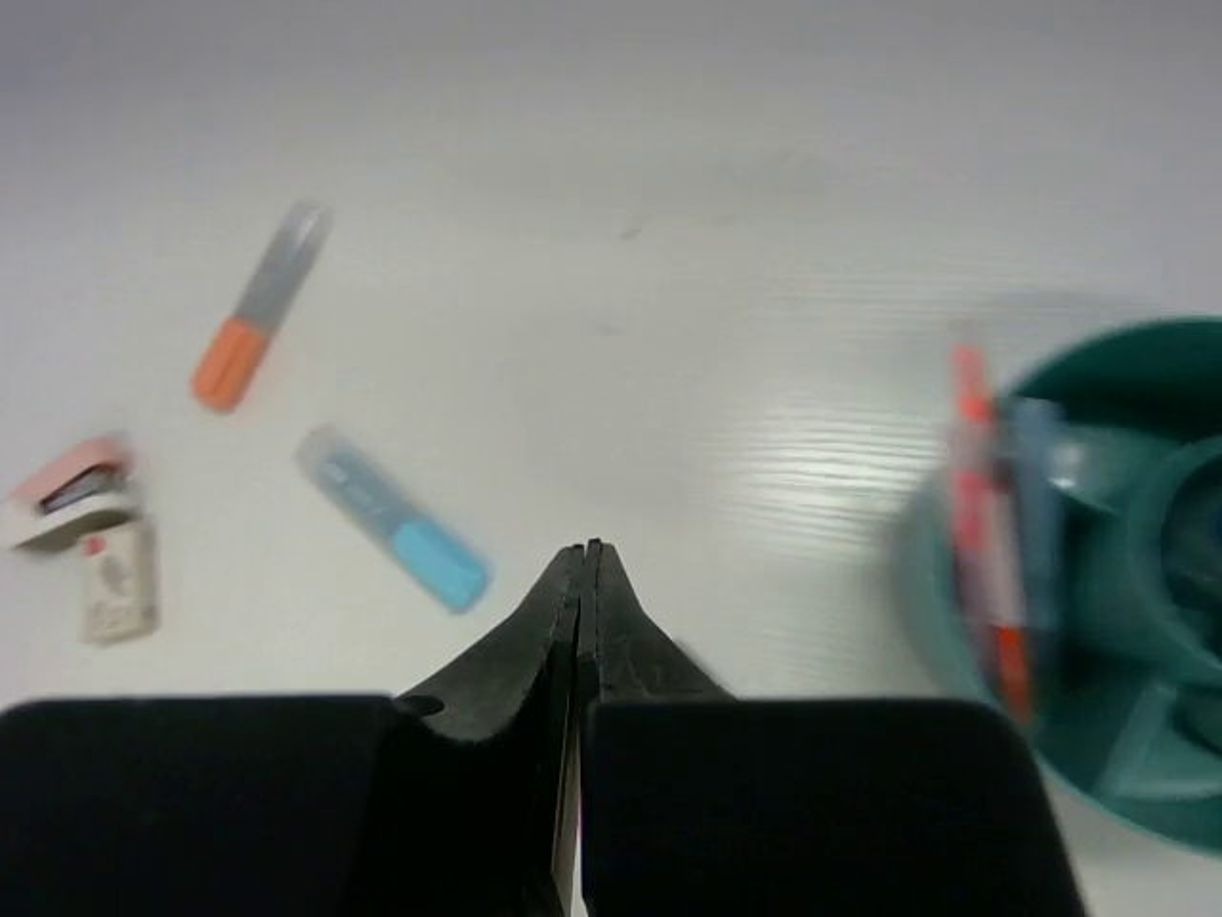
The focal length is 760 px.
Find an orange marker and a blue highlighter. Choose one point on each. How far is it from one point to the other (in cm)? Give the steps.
Orange marker: at (231, 362), depth: about 37.9 cm
Blue highlighter: at (430, 553), depth: about 33.3 cm
Offset in the image plane: about 14.5 cm
Depth offset = 37.9 - 33.3 = 4.6 cm
Straight-line distance = sqrt(offset in the image plane^2 + depth offset^2) = sqrt(14.5^2 + 4.6^2) = 15.2 cm
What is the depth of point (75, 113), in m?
0.465
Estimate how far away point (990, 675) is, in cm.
22.5
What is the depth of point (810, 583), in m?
0.311
